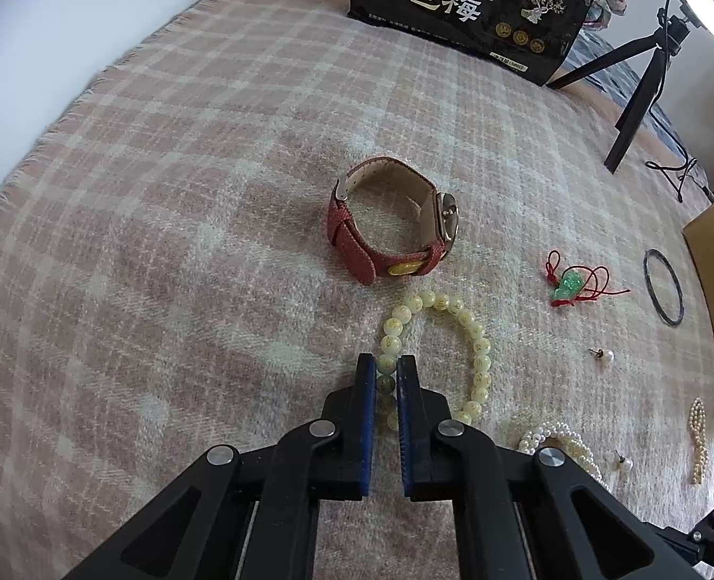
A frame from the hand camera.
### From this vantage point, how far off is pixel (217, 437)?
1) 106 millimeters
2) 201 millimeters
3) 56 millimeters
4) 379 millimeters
1

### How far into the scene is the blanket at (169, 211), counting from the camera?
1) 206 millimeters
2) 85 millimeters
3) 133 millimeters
3

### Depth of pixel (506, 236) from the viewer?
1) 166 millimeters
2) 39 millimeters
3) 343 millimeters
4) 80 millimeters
1

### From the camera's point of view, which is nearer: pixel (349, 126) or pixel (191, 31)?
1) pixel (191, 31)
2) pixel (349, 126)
2

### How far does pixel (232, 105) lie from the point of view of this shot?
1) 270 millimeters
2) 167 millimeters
2

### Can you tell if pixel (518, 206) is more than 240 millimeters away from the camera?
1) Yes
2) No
2

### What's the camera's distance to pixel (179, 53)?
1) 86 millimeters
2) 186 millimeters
2

